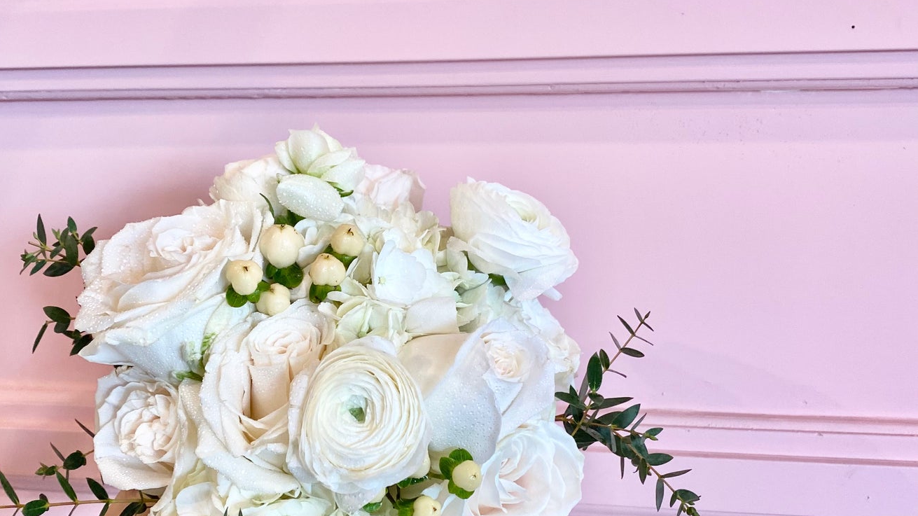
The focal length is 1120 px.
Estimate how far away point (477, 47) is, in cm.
66.8
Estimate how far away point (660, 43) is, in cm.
65.1
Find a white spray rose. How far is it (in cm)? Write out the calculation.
Position in the image: (255, 396)
Endpoints: (232, 482), (296, 302)
Span in the image = √((296 − 232)² + (482 − 302)²) = 191 px
Actual span ≈ 8.5 cm
Depth = focal length × actual span ÷ span in the image = 1120 × 8.5 ÷ 191 = 49.8 cm
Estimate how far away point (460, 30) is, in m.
0.668
